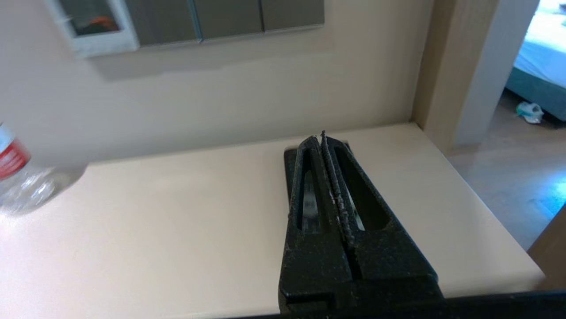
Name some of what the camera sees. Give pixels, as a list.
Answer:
- worktop [177, 213]
- thermostat [90, 27]

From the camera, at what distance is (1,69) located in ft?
1.382

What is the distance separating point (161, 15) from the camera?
0.379m

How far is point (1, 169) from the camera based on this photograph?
41.7cm
